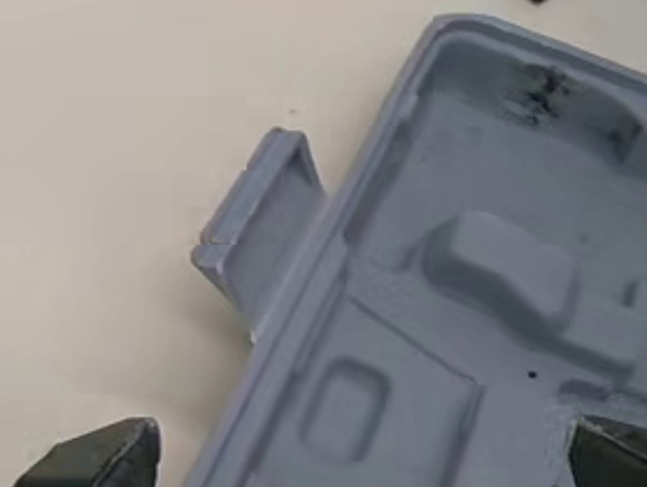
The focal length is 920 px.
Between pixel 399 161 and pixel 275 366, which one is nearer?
pixel 275 366

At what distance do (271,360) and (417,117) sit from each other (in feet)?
0.29

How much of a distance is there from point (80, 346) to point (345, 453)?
2.37 inches

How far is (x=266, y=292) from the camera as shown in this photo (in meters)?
0.18

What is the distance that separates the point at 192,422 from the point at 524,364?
0.07 metres

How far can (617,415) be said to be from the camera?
19.0 cm

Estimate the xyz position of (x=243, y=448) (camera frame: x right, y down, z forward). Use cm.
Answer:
(-1.4, 3.6, 15.9)

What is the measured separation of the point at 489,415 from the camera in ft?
0.57

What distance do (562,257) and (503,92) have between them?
0.06 meters

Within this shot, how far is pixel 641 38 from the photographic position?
11.39 inches

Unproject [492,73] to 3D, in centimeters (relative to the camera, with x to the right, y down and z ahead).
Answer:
(4.4, -4.3, 24.7)

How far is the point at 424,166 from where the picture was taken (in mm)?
227

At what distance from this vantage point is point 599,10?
29.5 cm

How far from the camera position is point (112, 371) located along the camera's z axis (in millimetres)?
185

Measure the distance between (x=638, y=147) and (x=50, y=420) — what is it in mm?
159

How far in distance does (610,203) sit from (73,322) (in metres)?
0.13

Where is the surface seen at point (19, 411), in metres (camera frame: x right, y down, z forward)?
(-0.060, 0.033, 0.175)

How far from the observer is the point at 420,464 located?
0.557ft

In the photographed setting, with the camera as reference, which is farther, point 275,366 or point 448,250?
point 448,250

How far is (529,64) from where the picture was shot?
24.2cm
